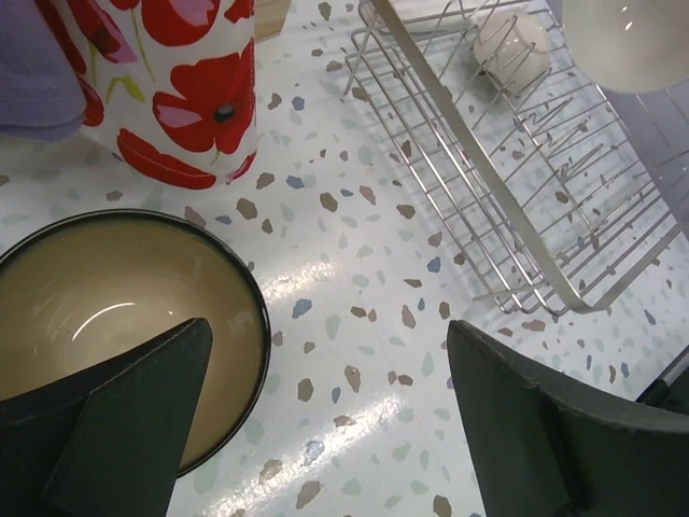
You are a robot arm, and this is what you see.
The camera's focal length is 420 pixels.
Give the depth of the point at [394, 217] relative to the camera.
Around 15.1 inches
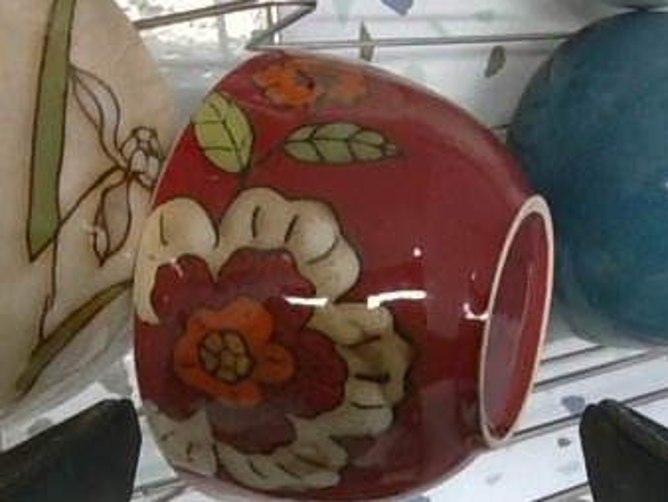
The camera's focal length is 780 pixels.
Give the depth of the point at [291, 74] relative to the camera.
Around 6.7 inches
